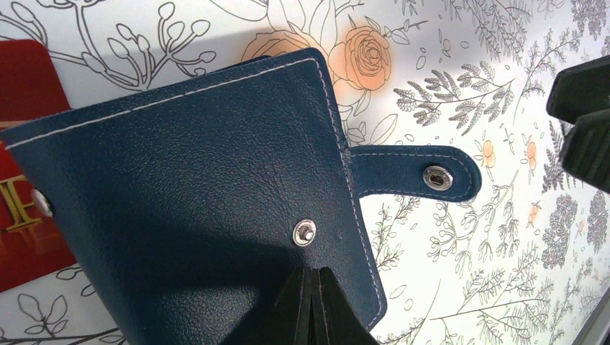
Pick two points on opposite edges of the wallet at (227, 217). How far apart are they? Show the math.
Actual size: about 10.0 cm
Edges: (77, 259), (464, 153)
Size in pixels = sqrt((464 - 77)^2 + (259 - 153)^2) = 401 px
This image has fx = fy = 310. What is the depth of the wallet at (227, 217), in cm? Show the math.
Depth = focal length * actual size / size in pixels = 310 * 10.0 / 401 = 7.7 cm
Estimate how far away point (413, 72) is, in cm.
14.4
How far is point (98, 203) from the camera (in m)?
0.064
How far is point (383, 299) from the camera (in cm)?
12.0
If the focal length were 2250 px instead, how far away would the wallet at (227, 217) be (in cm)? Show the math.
Depth = focal length * actual size / size in pixels = 2250 * 10.0 / 401 = 56.1 cm
